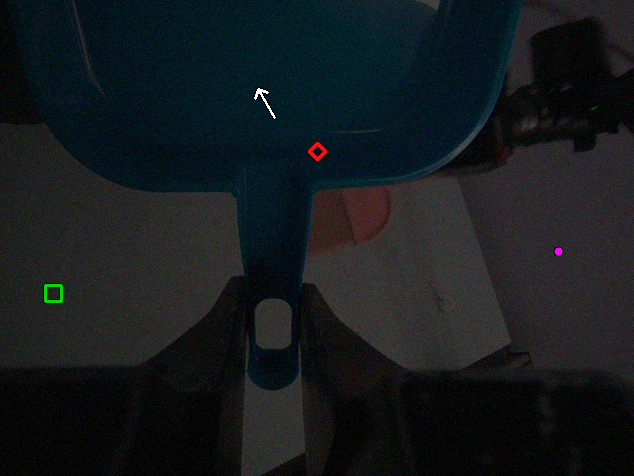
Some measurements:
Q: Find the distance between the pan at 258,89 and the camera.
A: 4.7 inches
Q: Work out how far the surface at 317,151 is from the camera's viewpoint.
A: 5.0 inches
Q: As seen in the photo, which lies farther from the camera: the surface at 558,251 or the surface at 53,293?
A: The surface at 558,251
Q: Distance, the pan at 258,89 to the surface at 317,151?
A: 1.0 inches
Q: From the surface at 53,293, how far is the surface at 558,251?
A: 32.9 inches
